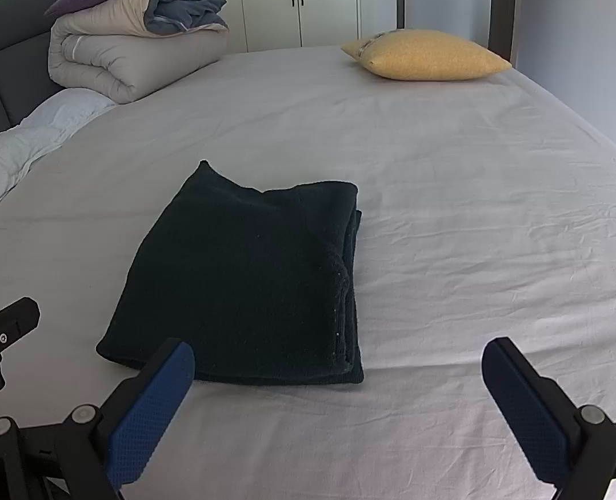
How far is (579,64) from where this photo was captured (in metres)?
1.446

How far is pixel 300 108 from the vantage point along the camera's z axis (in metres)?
0.732

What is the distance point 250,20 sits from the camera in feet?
8.632

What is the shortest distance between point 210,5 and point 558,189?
1.585m

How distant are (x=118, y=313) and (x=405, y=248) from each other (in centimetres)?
28.9

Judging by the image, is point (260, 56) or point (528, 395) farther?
point (260, 56)

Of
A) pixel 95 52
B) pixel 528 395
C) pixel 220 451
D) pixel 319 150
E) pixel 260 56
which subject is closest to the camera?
pixel 528 395

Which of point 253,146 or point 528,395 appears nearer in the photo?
point 528,395

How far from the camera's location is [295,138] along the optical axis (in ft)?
1.988

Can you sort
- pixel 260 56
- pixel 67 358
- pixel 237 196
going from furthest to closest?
pixel 260 56 → pixel 237 196 → pixel 67 358

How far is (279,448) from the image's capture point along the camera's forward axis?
216 millimetres

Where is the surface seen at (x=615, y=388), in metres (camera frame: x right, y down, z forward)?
(0.251, 0.122, 0.188)

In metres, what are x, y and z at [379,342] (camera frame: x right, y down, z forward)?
(0.057, 0.075, 0.273)

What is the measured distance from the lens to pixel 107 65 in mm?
1042

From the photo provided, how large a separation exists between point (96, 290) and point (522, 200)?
0.547 m

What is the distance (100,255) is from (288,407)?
33.7 centimetres

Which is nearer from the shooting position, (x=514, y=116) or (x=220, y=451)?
(x=220, y=451)

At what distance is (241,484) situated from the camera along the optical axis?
0.197 metres

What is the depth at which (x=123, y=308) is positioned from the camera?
280 mm

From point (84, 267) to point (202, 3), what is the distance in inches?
54.96

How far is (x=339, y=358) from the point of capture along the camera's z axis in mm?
228

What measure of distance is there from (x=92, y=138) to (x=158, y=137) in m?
0.311

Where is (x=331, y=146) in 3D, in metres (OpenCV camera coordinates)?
(0.037, -0.172, 0.563)
